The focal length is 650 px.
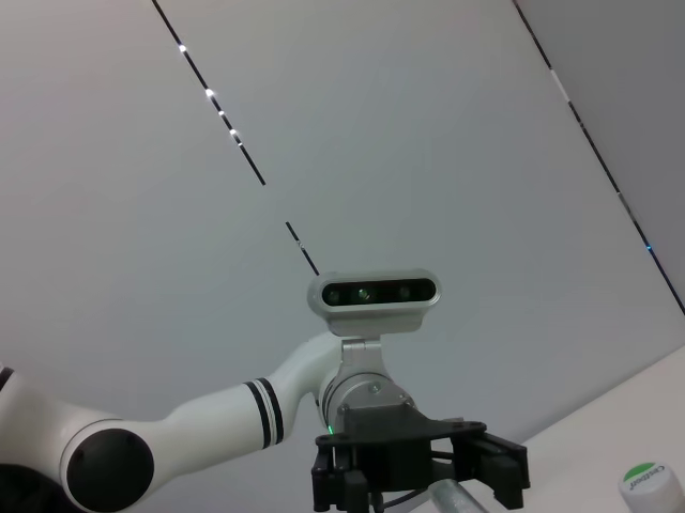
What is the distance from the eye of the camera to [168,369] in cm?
85.6

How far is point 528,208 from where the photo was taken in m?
0.87

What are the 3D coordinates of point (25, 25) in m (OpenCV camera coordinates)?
(-0.393, -0.284, 0.793)

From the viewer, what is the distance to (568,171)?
86.7cm

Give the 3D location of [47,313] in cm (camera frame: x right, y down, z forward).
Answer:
(-38.3, 7.0, 83.0)

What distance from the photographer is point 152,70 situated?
0.81m

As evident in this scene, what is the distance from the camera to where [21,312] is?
0.83 meters

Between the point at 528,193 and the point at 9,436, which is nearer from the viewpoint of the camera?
the point at 9,436

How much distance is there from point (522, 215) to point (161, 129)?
48.3 centimetres

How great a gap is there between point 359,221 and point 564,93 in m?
0.32

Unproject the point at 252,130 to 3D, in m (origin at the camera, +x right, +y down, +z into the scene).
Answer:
(-0.125, -0.164, 0.835)

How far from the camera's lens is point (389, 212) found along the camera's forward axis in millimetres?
860

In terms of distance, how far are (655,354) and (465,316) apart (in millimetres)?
267

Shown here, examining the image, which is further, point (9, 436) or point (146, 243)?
point (146, 243)

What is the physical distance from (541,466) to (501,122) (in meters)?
0.44

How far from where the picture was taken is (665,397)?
2.620 feet

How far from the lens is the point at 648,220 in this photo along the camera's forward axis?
0.85 metres

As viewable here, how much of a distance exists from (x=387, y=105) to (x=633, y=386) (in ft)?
1.62

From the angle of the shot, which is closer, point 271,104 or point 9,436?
point 9,436

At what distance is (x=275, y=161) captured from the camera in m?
0.84

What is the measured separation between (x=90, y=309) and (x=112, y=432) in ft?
1.30
